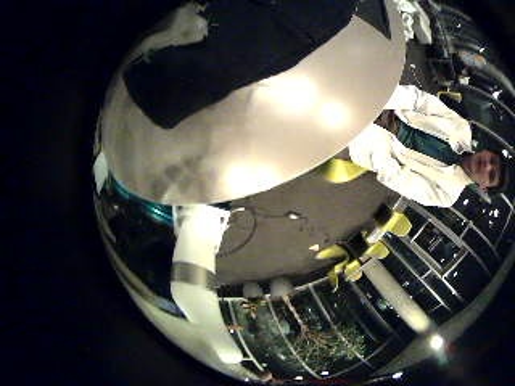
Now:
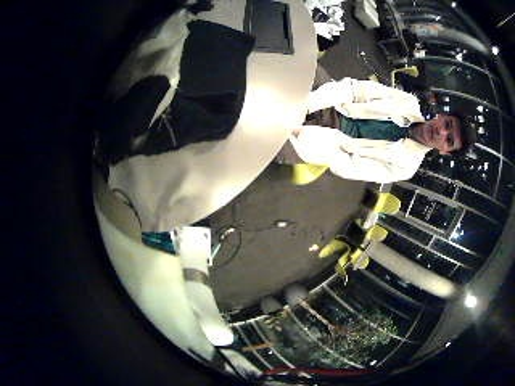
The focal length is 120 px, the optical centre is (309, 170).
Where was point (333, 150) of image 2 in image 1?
[385, 155]
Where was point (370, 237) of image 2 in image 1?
[371, 252]
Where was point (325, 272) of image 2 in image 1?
[315, 273]
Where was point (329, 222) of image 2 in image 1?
[337, 226]
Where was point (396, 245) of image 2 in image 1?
[392, 267]
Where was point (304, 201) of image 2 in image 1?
[322, 200]
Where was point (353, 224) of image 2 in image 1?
[358, 234]
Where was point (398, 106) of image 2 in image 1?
[455, 130]
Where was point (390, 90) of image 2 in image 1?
[450, 111]
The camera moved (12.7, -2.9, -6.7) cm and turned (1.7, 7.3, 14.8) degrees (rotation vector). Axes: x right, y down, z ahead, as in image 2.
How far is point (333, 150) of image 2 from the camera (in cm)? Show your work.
Match in image 1: (385, 155)
Lens distortion: too large to triangulate
Depth ≈ 54.4 cm
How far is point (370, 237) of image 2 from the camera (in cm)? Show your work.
Match in image 1: (371, 252)
Lens distortion: too large to triangulate
Depth ≈ 247.7 cm
